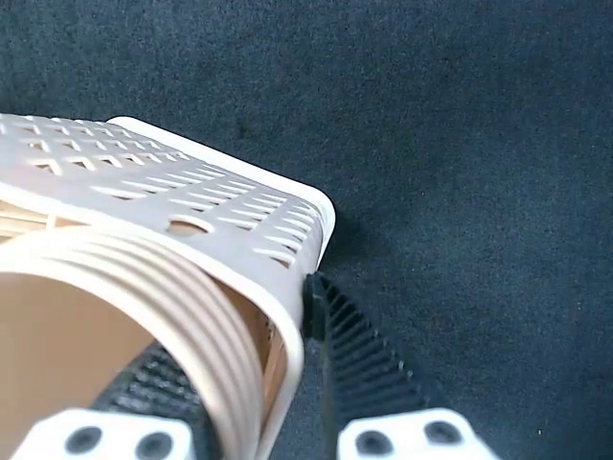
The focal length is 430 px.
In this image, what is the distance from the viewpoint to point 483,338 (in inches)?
9.38

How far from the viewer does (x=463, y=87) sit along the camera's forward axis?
0.665ft

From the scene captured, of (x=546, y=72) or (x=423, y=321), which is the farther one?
(x=423, y=321)

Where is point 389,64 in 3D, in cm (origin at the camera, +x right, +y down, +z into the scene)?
(4.1, -7.3, 20.4)

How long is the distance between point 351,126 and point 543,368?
16.8 cm

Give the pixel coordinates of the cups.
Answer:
(114, 306)

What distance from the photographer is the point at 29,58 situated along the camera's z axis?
9.09 inches

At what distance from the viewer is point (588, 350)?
0.760ft

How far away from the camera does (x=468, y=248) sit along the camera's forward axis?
225 mm

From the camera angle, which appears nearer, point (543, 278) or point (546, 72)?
point (546, 72)

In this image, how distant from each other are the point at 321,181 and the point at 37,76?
162mm

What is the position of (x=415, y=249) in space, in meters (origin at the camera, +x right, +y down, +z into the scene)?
(0.060, 0.015, 0.229)

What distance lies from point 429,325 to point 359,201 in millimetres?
80

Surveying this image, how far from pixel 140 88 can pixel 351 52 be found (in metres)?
0.109

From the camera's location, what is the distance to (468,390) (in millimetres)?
249

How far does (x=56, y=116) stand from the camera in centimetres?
23.6

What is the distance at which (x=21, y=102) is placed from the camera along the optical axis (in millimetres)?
239
